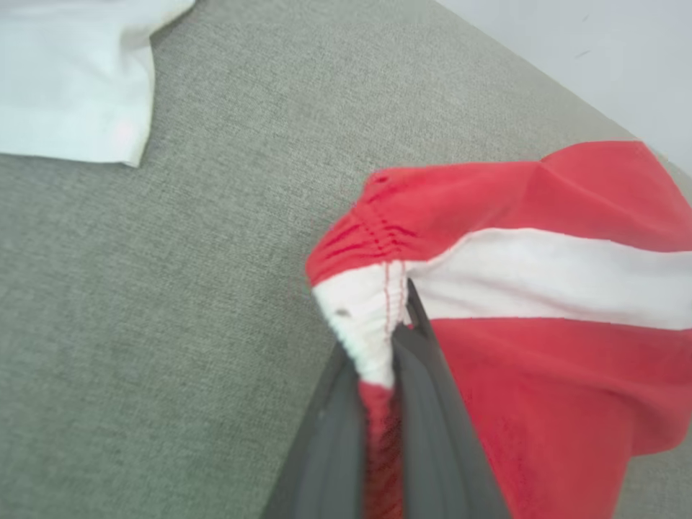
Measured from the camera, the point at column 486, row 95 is 25 centimetres away.
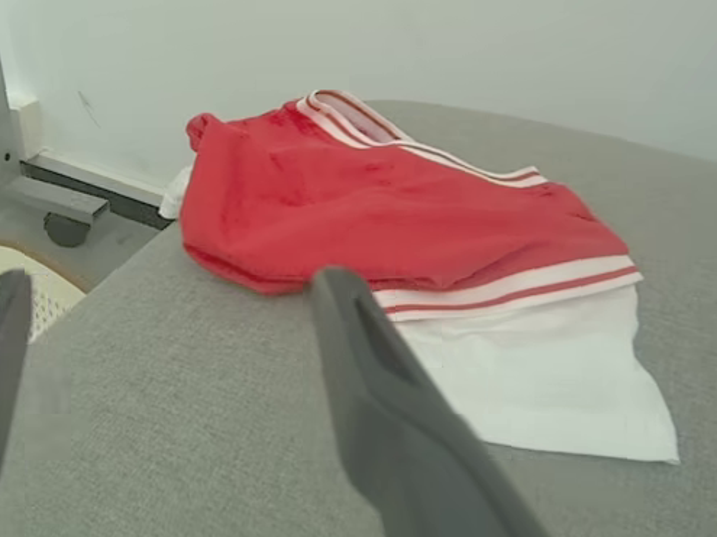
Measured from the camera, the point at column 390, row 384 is 9 centimetres away.
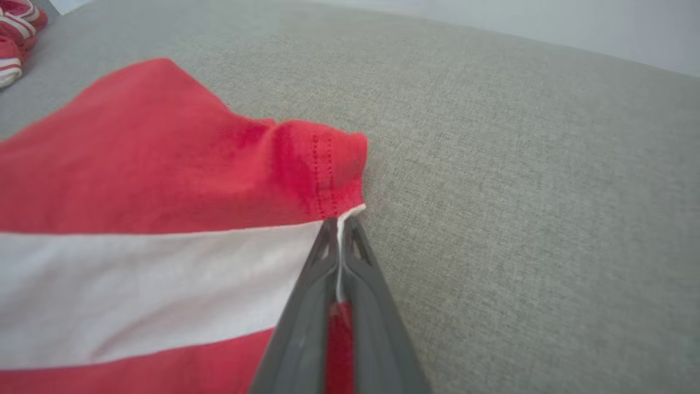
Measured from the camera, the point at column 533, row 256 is 10 centimetres away.
